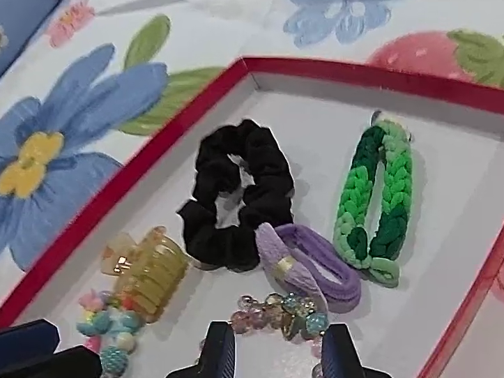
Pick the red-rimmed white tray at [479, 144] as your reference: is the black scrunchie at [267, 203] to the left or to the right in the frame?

left

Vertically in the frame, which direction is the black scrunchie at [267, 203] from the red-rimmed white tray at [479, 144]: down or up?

down

